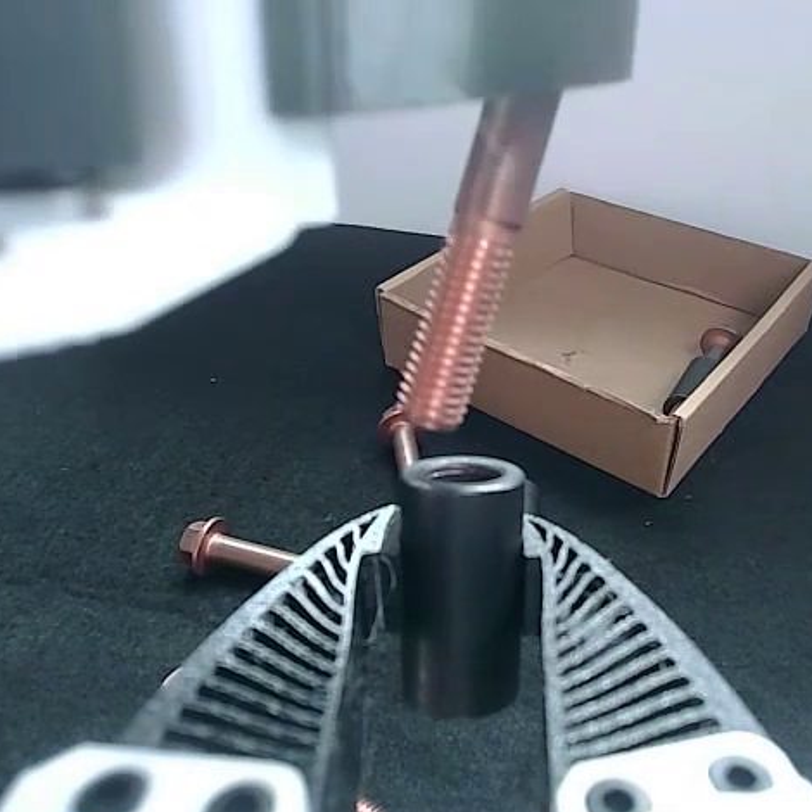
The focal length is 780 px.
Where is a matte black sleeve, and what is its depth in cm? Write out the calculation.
Position in the image: (460, 588)
Opposite edges: (399, 585), (524, 587)
Apparent size = √((524 - 399)² + (587 - 585)²) = 125 px
Actual size ≈ 2.0 cm
Depth = focal length · actual size / apparent size = 780 · 2.0 / 125 = 12.5 cm
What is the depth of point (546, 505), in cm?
30.5
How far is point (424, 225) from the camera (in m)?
0.495
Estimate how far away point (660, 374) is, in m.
0.367
